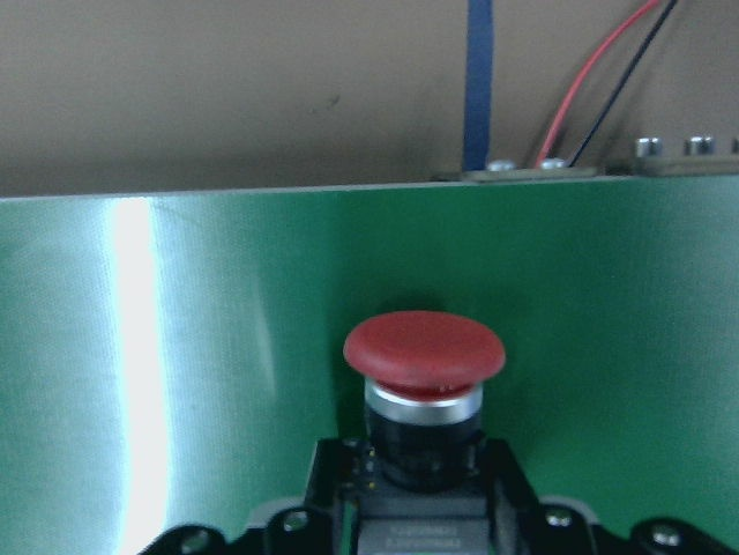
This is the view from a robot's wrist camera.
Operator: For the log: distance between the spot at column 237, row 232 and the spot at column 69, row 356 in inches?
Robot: 2.5
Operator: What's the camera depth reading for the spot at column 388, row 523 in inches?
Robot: 5.2
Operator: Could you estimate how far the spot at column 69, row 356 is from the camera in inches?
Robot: 6.2
